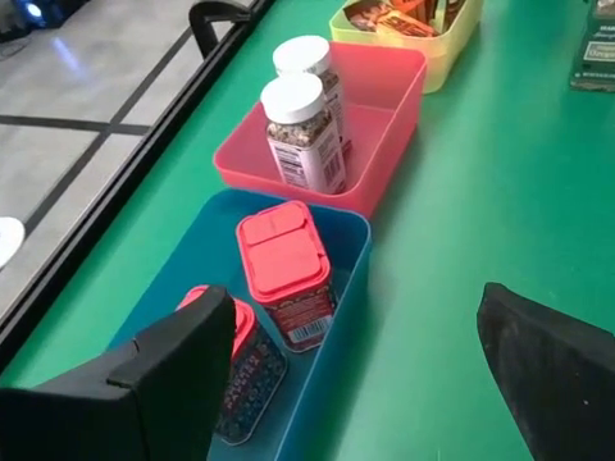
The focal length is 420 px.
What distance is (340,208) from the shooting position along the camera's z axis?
1.001 feet

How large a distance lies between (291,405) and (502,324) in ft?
0.74

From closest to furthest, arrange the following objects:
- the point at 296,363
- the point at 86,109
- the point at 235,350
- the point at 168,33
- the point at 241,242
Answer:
the point at 235,350 → the point at 241,242 → the point at 296,363 → the point at 86,109 → the point at 168,33

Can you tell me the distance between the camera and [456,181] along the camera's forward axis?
1.234 ft

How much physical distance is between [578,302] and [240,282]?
26.0 centimetres

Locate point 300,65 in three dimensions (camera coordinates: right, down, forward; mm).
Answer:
(-5, -128, 325)

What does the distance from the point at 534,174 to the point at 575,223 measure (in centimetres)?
6.2

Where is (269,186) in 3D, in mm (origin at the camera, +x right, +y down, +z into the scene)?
(-29, -34, 323)

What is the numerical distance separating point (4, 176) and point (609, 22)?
2591mm

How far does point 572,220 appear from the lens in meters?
0.33

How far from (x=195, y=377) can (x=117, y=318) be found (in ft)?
1.05

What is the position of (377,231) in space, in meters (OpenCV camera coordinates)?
(0.060, 0.001, 0.356)

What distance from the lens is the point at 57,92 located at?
2.65 metres

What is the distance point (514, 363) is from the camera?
0.09 meters

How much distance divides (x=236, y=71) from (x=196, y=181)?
0.719 feet

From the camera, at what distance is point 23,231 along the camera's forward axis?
6.068 feet

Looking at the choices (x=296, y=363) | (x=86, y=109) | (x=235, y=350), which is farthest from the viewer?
(x=86, y=109)

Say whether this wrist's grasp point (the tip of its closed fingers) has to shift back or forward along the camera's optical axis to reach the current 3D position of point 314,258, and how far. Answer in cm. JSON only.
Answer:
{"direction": "forward", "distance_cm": 14.2}

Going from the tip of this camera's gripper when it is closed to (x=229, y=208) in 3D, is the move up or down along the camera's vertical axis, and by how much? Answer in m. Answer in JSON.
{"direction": "up", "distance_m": 0.039}

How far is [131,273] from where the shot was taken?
0.39m

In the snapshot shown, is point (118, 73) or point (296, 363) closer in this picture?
point (296, 363)

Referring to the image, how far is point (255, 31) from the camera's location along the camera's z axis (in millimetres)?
662

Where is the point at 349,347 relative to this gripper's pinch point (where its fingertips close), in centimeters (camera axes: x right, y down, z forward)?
(1.7, 6.5, 19.2)

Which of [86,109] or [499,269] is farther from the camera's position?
[86,109]

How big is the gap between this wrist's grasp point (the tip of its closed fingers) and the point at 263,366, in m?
0.17

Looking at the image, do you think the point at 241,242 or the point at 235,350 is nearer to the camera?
the point at 235,350

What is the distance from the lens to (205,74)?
57.4cm
